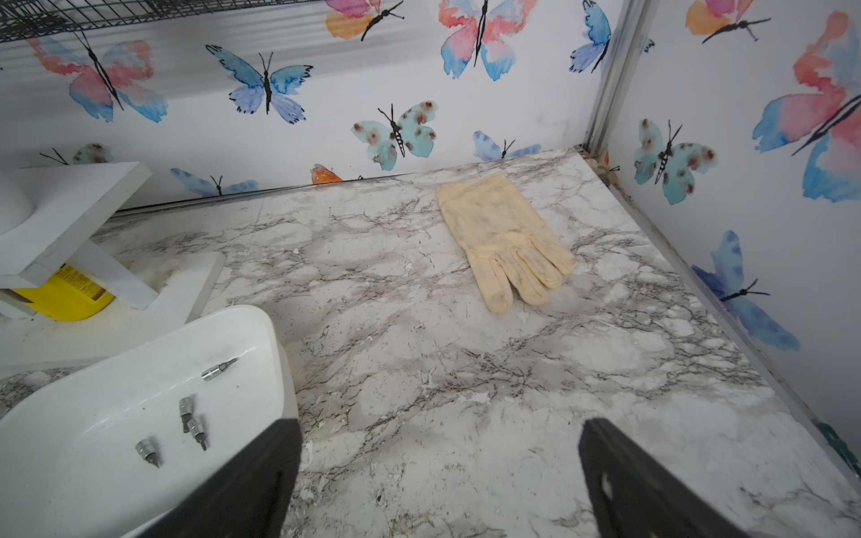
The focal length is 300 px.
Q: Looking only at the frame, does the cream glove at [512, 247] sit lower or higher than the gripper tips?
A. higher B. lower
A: A
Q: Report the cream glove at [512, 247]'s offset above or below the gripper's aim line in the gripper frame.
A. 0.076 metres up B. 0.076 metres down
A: B
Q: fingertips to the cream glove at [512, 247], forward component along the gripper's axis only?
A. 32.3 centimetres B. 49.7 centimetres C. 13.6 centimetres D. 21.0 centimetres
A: A
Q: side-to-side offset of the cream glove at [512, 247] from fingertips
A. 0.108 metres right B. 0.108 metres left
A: A
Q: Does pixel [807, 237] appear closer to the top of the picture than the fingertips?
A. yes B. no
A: A
